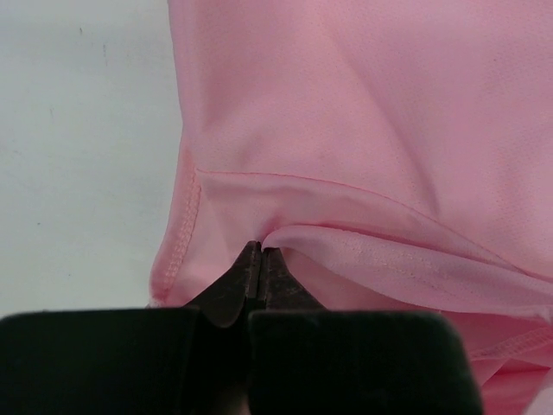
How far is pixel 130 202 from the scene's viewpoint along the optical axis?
0.541ft

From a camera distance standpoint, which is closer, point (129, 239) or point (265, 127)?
point (265, 127)

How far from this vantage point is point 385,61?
4.72 inches

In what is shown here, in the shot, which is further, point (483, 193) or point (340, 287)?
point (340, 287)

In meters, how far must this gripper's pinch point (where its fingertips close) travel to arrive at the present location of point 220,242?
0.024

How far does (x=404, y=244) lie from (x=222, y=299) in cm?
8.5

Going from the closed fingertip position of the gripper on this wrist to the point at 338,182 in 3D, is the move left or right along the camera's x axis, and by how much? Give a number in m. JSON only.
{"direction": "right", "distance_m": 0.030}

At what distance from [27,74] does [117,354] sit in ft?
0.583

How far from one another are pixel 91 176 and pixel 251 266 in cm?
10.5

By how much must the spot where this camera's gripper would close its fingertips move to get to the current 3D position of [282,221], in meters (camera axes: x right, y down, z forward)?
(0.007, -0.012, -0.003)

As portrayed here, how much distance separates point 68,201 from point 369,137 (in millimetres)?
151

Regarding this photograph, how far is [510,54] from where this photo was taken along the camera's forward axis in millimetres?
113

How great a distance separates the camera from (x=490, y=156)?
12.3 centimetres

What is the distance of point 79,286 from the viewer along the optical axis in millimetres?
188

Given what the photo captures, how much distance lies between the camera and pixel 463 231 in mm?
131

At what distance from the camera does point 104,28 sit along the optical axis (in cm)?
14.1

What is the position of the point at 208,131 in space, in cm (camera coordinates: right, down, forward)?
(-2.9, -3.3, 13.7)

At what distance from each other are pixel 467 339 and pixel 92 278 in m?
0.188

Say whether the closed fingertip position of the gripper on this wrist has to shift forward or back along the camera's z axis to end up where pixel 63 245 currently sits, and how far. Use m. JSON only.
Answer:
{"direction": "forward", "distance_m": 0.032}

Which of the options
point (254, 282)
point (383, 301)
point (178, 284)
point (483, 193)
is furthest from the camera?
point (178, 284)

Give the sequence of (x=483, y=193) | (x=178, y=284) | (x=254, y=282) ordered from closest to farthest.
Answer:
(x=254, y=282) → (x=483, y=193) → (x=178, y=284)

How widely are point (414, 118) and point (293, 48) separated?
5.2cm

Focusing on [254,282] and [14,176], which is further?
[14,176]

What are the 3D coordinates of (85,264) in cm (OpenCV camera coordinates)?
(-10.5, 2.9, 18.3)

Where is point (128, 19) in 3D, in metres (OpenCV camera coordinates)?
(-0.062, -0.080, 0.138)

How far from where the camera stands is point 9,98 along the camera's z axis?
16.1 centimetres

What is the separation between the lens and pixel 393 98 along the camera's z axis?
12.3 centimetres
